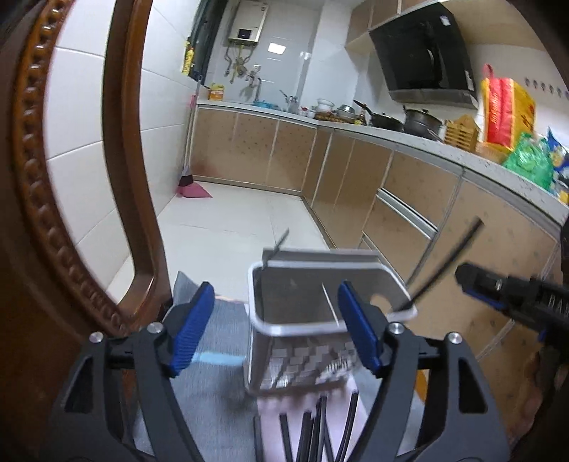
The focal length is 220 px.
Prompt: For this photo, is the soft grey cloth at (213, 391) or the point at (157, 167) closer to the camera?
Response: The soft grey cloth at (213, 391)

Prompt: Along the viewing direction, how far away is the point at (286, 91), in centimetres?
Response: 208.8 cm

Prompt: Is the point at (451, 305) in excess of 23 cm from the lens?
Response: Yep

